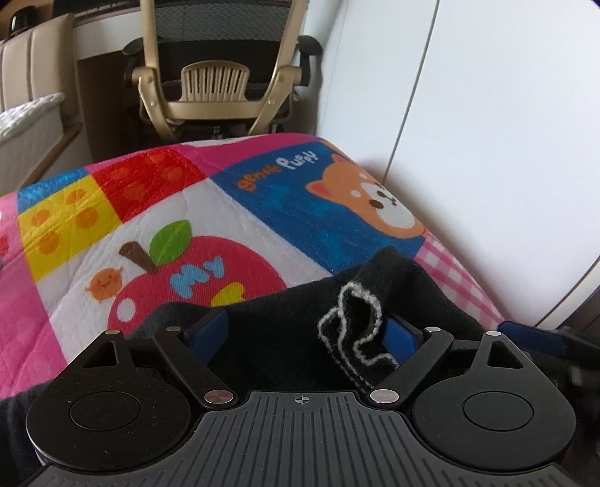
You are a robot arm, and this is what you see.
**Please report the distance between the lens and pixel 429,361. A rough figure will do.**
about 3 in

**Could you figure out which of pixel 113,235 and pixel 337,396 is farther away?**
pixel 113,235

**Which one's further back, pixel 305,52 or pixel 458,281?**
pixel 305,52

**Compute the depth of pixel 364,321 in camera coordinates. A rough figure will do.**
about 5 in

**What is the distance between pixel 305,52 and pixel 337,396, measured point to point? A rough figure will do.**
about 35 in

